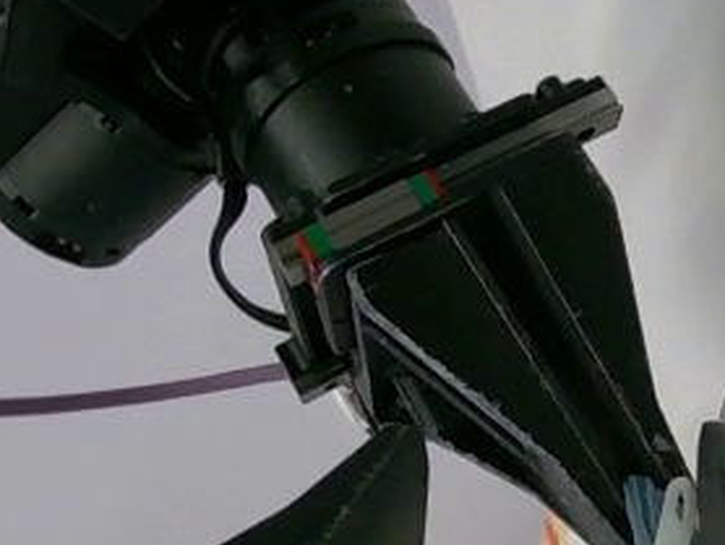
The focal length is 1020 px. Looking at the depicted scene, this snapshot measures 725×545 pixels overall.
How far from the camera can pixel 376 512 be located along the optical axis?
0.11 metres

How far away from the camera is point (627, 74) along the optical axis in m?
0.42

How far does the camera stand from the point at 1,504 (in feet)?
2.17

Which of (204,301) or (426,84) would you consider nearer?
(426,84)

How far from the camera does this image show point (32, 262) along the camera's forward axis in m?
0.72

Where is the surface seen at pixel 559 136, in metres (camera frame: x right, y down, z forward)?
(0.040, -0.028, 0.208)

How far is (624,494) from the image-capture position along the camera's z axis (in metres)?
0.18

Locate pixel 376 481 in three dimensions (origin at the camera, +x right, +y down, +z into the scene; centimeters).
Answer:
(0.2, 2.4, 11.9)

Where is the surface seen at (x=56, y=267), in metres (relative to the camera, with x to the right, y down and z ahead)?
(-0.197, -0.002, 0.716)

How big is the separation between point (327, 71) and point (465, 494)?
462 millimetres

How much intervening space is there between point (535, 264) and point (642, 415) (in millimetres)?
36

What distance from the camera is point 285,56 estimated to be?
0.24 metres

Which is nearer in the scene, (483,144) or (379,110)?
(483,144)

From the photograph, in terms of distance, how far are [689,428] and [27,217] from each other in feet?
0.94

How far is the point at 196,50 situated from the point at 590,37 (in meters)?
0.25

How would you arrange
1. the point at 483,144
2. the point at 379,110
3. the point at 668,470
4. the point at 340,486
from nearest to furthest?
the point at 340,486
the point at 668,470
the point at 483,144
the point at 379,110

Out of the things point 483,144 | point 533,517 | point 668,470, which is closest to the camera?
point 668,470

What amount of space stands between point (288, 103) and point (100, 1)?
1.73 inches

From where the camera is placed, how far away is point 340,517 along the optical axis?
0.349 feet

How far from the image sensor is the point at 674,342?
1.429ft

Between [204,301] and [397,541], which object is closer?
[397,541]

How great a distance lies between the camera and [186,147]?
0.28 metres

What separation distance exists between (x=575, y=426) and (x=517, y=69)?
1.472ft
